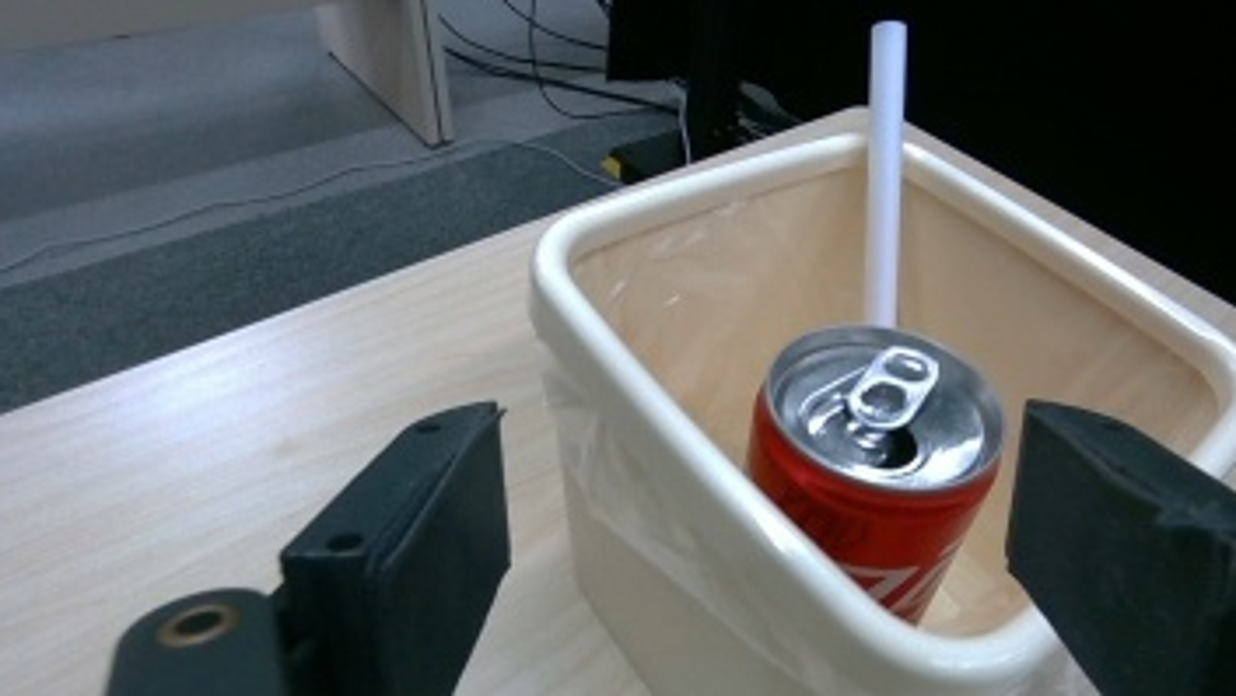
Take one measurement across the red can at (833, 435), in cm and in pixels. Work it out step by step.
Actual span ~ 5.2 cm
Opposite edges: (757, 395), (974, 509)
Span in the image = sqrt((974 - 757)**2 + (509 - 395)**2) = 245 px
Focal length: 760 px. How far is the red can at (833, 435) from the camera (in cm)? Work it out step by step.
Depth = focal length * actual span / span in the image = 760 * 5.2 / 245 = 16.1 cm
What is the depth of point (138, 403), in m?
0.334
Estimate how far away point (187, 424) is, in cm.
33.0
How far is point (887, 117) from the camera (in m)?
0.257
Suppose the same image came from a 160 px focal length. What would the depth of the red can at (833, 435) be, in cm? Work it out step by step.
Depth = focal length * actual span / span in the image = 160 * 5.2 / 245 = 3.4 cm
